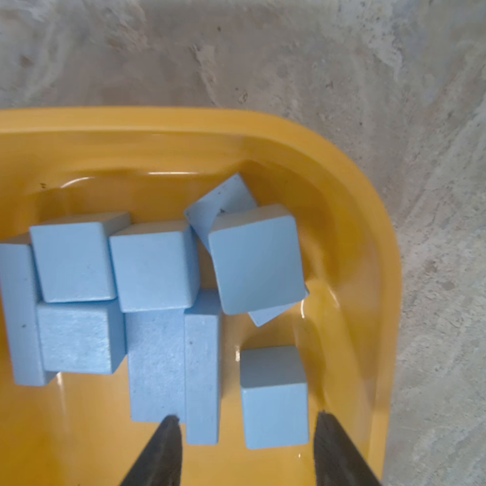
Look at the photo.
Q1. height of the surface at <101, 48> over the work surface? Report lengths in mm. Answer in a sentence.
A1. It's 0 mm up.

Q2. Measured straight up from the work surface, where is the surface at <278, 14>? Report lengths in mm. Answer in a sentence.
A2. It's 0 mm up.

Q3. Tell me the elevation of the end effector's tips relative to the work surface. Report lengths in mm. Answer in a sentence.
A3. I'd estimate 78 mm.

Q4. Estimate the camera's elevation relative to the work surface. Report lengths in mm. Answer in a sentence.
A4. The camera is at 158 mm.

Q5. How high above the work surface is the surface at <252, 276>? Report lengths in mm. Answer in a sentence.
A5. It's 49 mm up.

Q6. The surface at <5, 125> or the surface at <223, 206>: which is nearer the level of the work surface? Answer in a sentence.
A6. It's the surface at <223, 206>.

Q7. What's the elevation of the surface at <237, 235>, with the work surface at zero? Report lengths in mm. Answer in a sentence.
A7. Its height is 50 mm.

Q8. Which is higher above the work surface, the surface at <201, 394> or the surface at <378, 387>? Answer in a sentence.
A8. The surface at <378, 387> is higher.

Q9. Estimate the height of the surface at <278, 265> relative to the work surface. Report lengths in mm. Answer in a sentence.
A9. Its height is 49 mm.

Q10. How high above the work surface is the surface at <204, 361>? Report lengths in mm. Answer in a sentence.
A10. Its height is 33 mm.

